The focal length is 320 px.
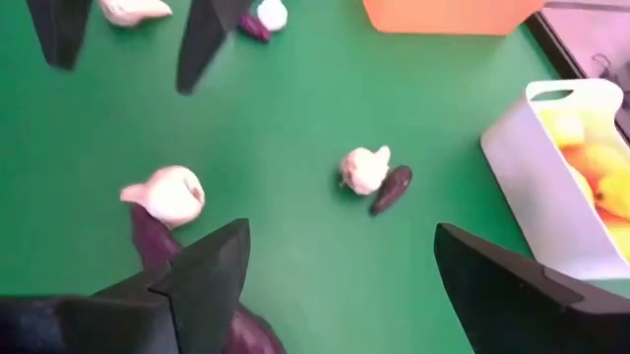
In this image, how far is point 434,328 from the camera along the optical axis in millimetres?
269

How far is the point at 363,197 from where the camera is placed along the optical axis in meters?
0.309

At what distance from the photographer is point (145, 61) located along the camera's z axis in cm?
32.2

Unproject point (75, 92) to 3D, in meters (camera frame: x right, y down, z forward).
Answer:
(-0.224, -0.080, 0.290)

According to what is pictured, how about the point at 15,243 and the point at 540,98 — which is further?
the point at 540,98

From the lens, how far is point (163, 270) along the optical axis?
6.7cm

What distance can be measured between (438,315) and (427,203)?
106 mm

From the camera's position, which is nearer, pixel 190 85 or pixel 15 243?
pixel 190 85

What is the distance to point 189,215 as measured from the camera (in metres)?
0.240

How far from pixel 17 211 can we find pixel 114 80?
0.142 metres

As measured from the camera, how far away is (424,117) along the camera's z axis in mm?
373

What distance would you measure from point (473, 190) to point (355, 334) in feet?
0.658

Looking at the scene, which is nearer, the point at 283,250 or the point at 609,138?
the point at 283,250

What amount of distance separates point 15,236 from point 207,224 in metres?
0.135

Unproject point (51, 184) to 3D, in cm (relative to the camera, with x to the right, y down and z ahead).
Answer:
(-21.3, 0.5, 25.1)

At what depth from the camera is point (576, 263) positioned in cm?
28.0

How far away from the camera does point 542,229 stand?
1.002 feet

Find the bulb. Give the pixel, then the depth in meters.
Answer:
[168, 193], 0.228 meters
